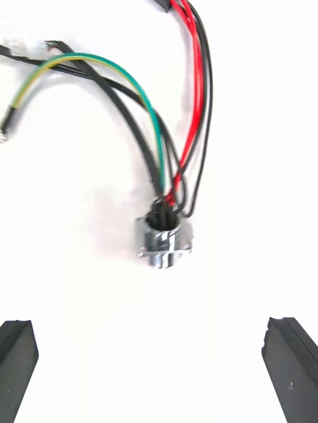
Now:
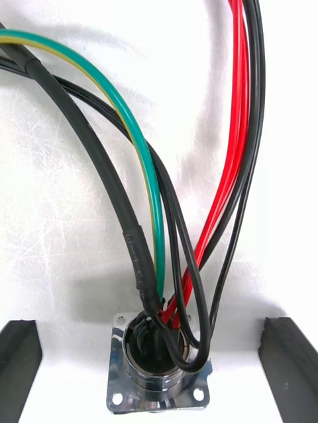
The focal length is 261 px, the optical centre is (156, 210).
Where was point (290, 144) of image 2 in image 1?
[234, 117]
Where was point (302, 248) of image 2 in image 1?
[246, 180]
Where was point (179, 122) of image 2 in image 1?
[170, 107]
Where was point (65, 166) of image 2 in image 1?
[102, 136]
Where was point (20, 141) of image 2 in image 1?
[75, 122]
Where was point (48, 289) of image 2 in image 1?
[89, 219]
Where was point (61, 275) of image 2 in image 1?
[99, 208]
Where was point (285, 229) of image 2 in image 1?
[235, 169]
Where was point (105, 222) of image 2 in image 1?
[127, 170]
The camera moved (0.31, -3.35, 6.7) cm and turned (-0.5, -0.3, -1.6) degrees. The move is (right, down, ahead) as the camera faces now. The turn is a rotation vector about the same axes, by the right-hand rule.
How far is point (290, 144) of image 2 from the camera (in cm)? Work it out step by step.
Match in image 1: (234, 117)
Lens distortion: small
With the camera's turn undone = (234, 117) rotated by (0.5, 0.3, 1.6) degrees = (238, 117)
Disparity in x = 238 - 290 = -52 px
Pixels from centre = 238 - 156 = 82 px
Depth = (focal length × move right - pixels from centre × move ahead) / disparity = (261 × 0.31 - 82 × 6.7) / (-52) = (80.91 - 549.4) / (-52) = -468.49 / (-52) = 9.0 cm
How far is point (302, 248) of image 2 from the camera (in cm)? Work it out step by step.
Match in image 1: (246, 180)
Lens distortion: small
With the camera's turn undone = (246, 180) rotated by (0.5, 0.3, 1.6) degrees = (248, 180)
Disparity in y = 180 - 248 = -68 px
Pixels from centre = 180 - 210 = -30 px
Depth = (focal length × move down - pixels from centre × move ahead) / disparity = (261 × (-3.35) - (-30) × 6.7) / (-68) = (-874.35 - (-201)) / (-68) = -673.35 / (-68) = 9.9 cm
